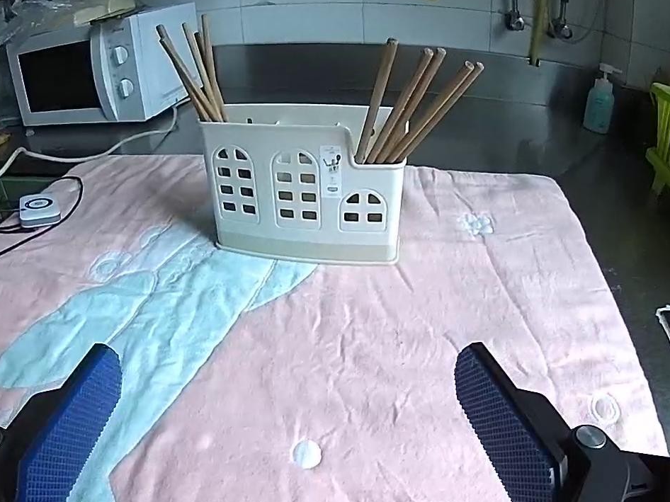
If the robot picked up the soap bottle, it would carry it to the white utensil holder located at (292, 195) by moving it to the left in the frame.
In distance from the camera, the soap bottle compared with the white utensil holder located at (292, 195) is farther.
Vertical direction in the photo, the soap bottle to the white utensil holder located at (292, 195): down.
